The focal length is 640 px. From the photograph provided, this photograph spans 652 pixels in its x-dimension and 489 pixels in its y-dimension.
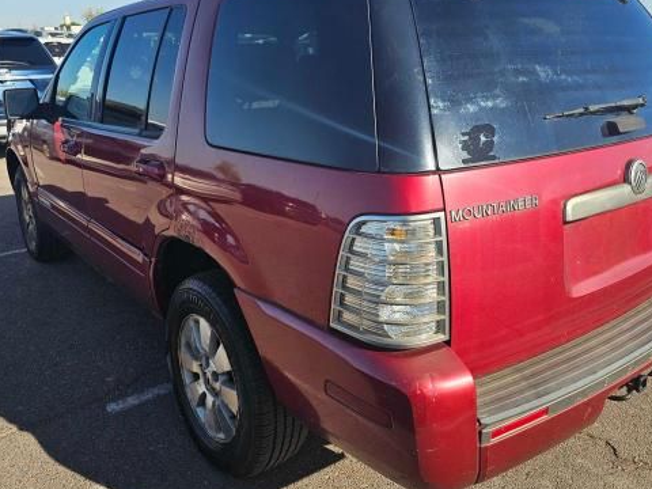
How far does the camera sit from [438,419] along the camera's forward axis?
5.74 ft

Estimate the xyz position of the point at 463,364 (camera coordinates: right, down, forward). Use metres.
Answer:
(0.39, 0.34, 1.83)

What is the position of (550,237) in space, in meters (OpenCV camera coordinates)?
(0.70, -0.02, 1.99)

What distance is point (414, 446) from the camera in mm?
1779

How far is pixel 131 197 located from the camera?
315cm

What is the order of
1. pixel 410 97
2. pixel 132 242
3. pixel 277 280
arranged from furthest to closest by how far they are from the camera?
pixel 132 242
pixel 277 280
pixel 410 97

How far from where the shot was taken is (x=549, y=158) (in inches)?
77.6

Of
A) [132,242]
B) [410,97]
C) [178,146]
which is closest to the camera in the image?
[410,97]

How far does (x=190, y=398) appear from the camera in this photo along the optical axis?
286 cm

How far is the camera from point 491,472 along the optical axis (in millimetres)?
1918

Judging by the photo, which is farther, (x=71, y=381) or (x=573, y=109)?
(x=71, y=381)

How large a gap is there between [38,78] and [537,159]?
29.8 feet

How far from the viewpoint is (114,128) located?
3306 mm

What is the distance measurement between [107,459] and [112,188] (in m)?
1.36

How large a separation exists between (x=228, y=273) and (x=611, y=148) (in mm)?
1423

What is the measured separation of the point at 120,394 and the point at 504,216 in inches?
91.5

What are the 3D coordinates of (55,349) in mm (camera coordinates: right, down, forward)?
(-1594, 617, 3839)

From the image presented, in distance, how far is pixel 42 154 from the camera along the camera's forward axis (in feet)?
14.7

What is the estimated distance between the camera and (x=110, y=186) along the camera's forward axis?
3396 mm

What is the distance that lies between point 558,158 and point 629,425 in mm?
1539

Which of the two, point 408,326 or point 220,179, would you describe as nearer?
point 408,326

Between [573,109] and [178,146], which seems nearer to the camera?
[573,109]

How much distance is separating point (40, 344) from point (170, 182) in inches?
72.0
